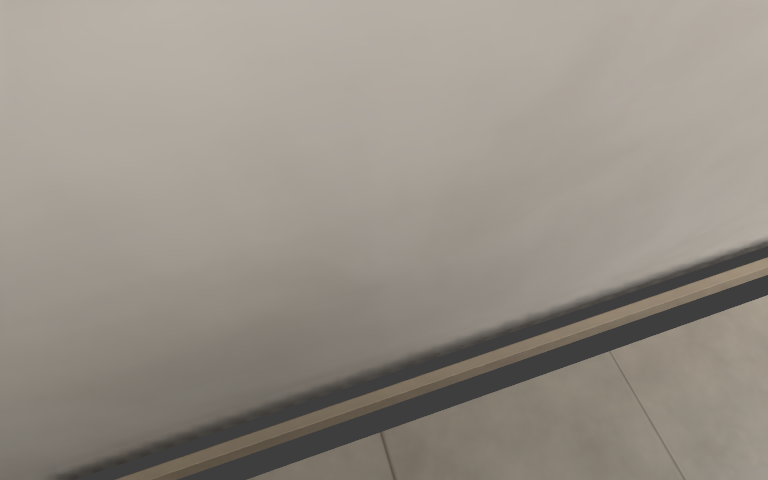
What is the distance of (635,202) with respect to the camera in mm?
537

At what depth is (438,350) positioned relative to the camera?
0.864 m

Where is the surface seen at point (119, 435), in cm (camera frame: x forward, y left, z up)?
(67.7, 40.9, -30.2)

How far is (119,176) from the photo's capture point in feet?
0.836

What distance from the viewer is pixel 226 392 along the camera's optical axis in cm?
66.3

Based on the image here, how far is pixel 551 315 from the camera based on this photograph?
91.8cm

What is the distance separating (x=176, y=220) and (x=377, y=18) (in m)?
0.189

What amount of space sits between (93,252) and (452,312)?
0.499 meters

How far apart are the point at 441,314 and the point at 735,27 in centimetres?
47.6

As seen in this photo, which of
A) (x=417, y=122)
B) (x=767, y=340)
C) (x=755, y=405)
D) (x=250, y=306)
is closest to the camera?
(x=417, y=122)

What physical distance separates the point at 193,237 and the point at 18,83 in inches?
5.83

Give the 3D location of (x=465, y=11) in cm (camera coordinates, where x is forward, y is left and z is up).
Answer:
(23.4, -4.4, 12.2)

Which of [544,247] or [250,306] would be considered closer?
[250,306]

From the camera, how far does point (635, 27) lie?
0.284 meters

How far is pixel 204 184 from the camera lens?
282 millimetres

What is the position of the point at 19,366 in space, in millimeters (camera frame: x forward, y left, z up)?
(403, 336, -117)

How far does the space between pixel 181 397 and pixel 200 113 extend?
0.515 m

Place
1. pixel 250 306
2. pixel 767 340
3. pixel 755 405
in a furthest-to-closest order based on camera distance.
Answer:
pixel 767 340 → pixel 755 405 → pixel 250 306

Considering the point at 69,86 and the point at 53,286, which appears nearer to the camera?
the point at 69,86

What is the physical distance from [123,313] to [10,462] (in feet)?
1.517

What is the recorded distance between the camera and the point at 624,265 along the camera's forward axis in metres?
0.766

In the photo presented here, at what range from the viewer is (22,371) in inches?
16.24

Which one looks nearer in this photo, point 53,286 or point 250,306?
point 53,286
